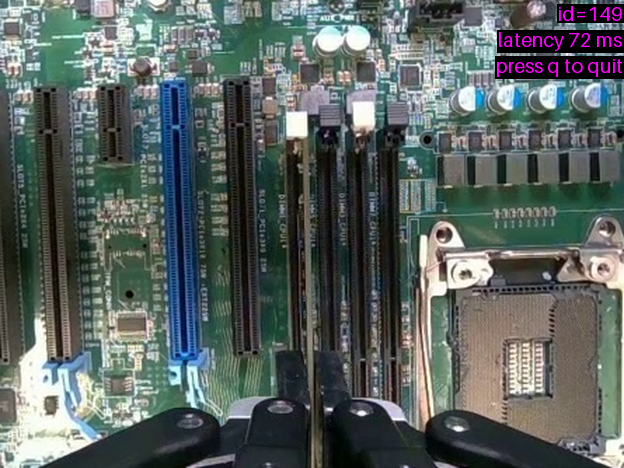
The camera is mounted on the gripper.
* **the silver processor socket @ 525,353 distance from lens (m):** 0.196
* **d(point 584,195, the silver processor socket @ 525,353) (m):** 0.058
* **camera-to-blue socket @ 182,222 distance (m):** 0.177
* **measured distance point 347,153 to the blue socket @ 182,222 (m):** 0.058
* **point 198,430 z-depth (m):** 0.100
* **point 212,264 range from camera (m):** 0.185
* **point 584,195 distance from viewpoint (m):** 0.195
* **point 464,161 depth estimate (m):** 0.186
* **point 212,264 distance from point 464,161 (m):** 0.090
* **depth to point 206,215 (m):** 0.183
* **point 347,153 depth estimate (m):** 0.183
